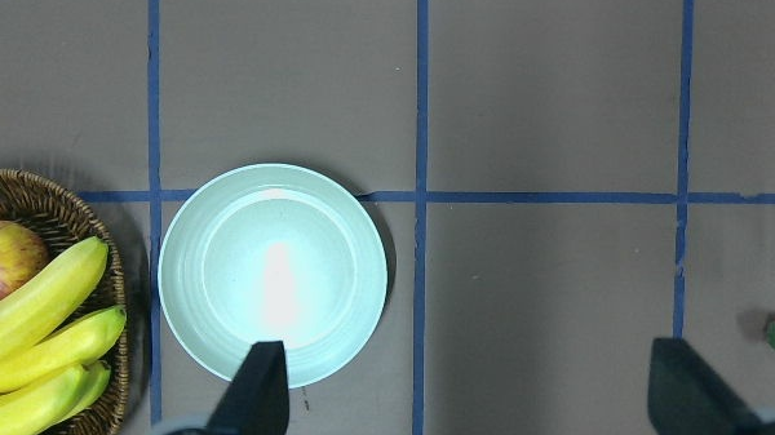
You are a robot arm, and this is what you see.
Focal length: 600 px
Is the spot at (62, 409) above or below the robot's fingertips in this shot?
Below
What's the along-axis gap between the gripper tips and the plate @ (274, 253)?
14.3 inches
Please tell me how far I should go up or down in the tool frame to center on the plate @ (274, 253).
Down: 3.1 inches
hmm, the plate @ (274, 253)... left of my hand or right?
Left
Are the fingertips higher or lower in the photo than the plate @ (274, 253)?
Lower
